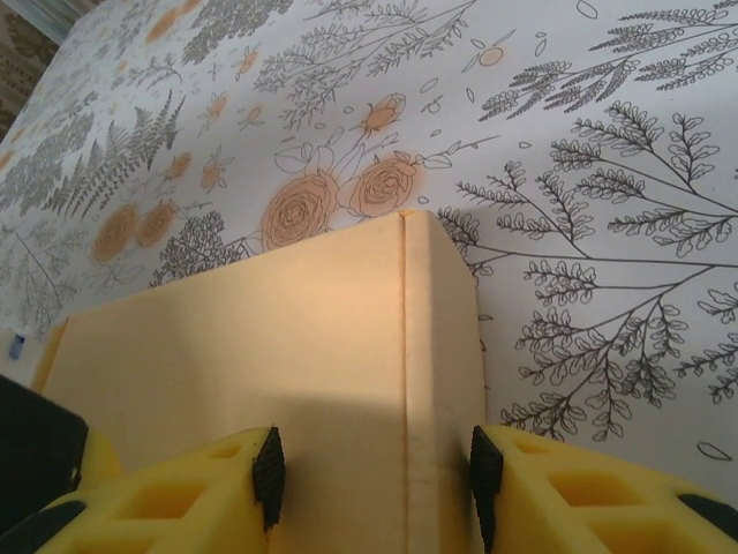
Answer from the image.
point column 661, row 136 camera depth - 5in
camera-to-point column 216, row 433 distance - 4in
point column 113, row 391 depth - 5in
